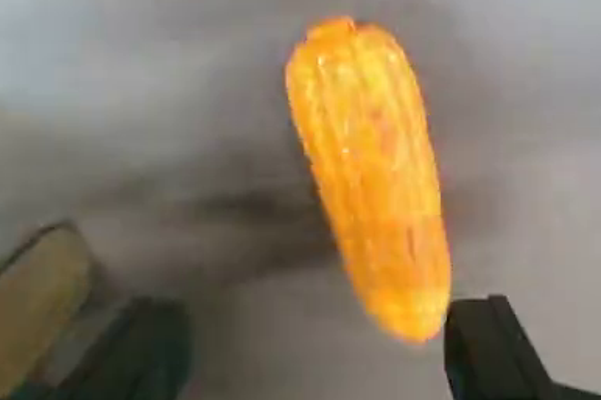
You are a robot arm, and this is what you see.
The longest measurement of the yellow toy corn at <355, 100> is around 5.1 in.
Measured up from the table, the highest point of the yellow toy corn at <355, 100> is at 1.7 in.
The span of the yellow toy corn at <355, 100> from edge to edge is 1.7 in.
